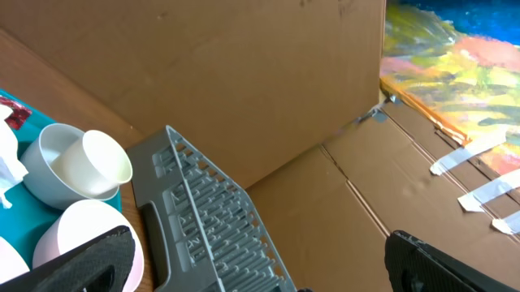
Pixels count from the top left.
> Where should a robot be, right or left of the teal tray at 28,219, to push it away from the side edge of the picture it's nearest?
Left
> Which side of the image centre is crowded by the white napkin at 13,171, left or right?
Left
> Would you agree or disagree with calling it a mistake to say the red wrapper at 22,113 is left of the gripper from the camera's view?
Disagree
